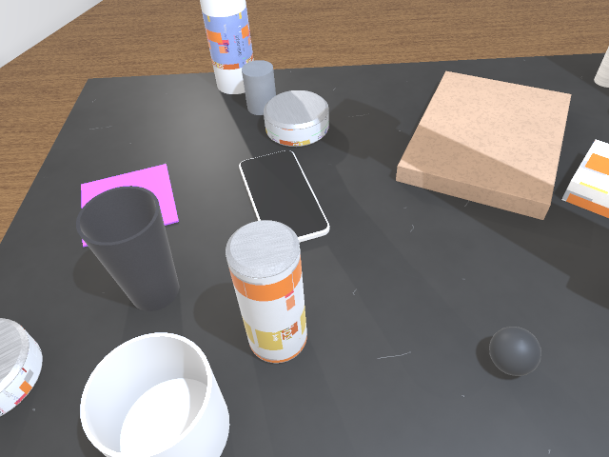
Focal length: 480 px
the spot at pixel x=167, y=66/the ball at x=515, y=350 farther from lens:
the spot at pixel x=167, y=66
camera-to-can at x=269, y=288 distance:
338 millimetres
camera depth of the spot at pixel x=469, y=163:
552 millimetres
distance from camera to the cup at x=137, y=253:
396 millimetres
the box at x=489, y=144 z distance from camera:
573 millimetres
